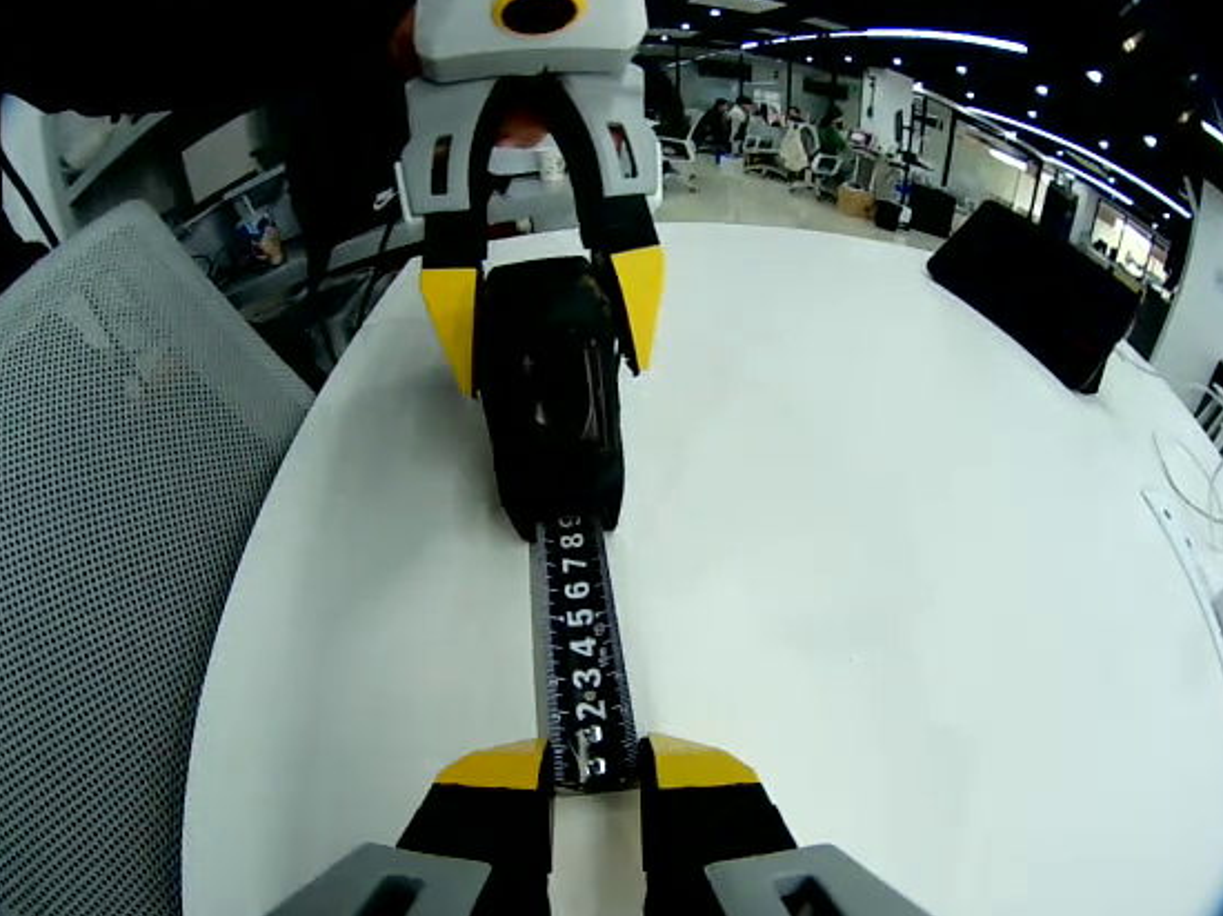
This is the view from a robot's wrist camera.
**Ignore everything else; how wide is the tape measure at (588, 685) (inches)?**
Probably around 0.9 in.

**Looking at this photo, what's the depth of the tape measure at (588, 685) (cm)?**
12.9 cm or so.

